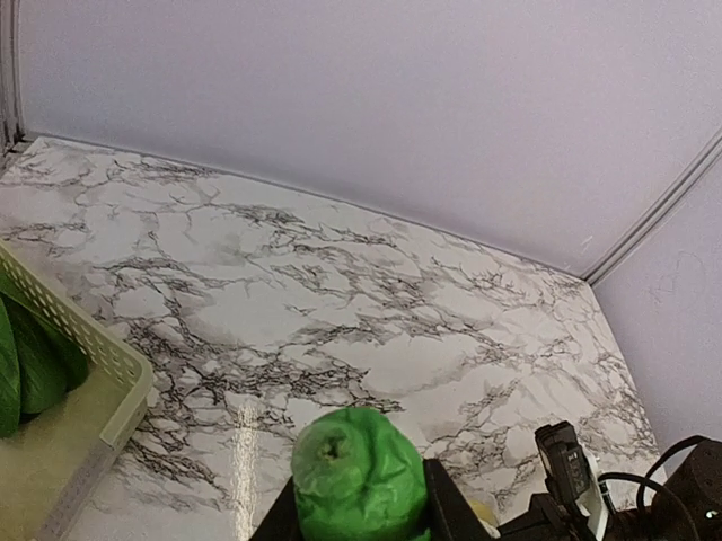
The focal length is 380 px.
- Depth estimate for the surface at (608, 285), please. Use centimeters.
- 78.0 cm from the camera.
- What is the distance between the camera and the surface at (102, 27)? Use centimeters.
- The camera is 33.7 cm from the surface at (102, 27).
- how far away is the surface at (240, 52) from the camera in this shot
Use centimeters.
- 40.8 cm or so.
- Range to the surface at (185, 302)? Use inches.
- Maybe 14.1 in.
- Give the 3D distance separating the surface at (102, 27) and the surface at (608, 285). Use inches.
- About 42.3 in.
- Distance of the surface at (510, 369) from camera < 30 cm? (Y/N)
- N.
